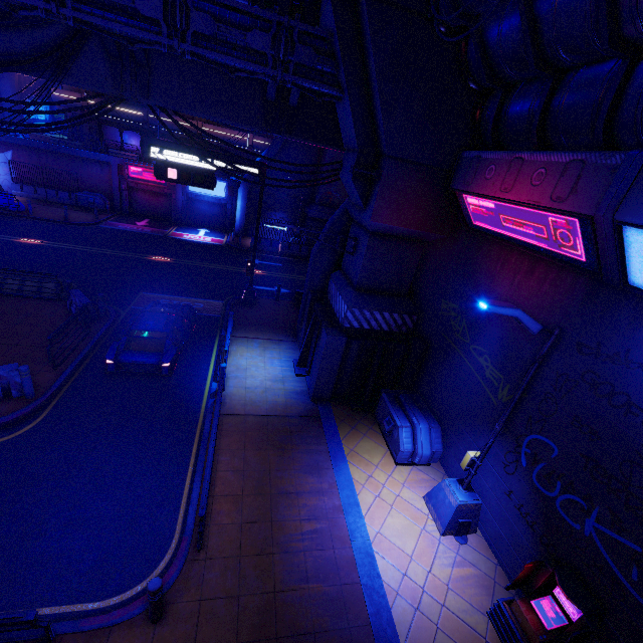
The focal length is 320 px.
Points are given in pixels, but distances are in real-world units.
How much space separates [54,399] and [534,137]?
14445mm

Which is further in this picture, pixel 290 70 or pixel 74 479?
pixel 290 70

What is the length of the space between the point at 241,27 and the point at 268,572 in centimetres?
1264

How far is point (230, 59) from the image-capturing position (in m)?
8.06

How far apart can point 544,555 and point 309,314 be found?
10.3 meters

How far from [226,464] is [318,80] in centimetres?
1075

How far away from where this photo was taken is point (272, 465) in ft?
29.6

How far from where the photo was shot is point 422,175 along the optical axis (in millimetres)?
9258

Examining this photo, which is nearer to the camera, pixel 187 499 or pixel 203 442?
pixel 187 499

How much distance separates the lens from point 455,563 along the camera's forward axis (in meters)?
7.65

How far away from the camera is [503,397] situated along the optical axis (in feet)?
26.9

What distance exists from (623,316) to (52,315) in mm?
18094

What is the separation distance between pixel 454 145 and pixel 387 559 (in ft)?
35.4

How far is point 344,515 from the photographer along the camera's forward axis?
8133 mm

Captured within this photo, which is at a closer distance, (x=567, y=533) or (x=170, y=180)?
(x=567, y=533)

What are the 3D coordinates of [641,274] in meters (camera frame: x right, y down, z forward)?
(5.36, -0.78, 5.39)

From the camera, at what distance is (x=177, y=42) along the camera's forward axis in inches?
304

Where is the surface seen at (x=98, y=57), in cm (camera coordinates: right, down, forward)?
(-722, -856, 1044)

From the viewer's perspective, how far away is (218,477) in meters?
8.36

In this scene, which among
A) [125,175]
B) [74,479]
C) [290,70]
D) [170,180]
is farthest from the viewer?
[125,175]

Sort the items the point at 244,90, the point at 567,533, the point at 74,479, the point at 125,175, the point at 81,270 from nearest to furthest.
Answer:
the point at 567,533, the point at 74,479, the point at 244,90, the point at 81,270, the point at 125,175

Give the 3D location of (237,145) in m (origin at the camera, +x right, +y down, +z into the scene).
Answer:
(-8.90, -18.72, 34.12)

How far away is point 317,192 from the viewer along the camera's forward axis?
94.0ft
